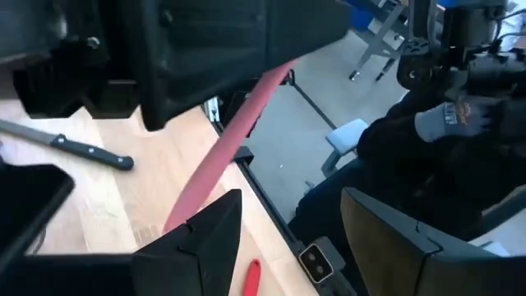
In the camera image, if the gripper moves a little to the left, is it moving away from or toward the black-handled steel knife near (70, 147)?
toward
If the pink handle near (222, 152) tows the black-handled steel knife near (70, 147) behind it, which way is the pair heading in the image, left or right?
right
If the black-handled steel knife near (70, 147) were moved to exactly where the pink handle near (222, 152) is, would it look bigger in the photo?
yes
